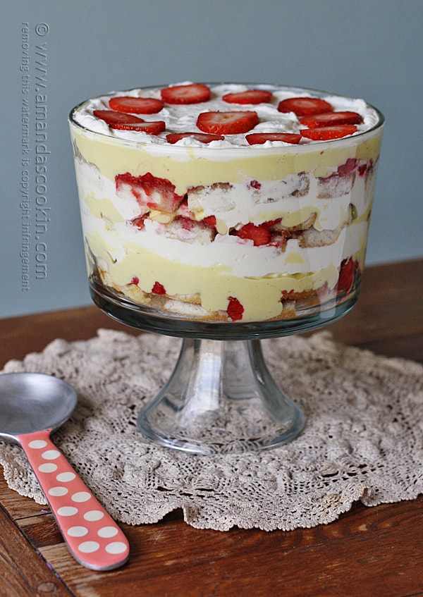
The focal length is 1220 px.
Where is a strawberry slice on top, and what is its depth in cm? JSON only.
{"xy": [227, 122], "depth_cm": 77.8}
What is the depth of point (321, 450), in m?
0.833
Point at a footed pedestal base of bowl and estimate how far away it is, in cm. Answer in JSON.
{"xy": [221, 402], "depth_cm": 87.1}
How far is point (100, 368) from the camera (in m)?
0.939
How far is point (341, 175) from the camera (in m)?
0.746
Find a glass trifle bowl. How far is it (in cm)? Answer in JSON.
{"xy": [224, 237], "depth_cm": 73.2}
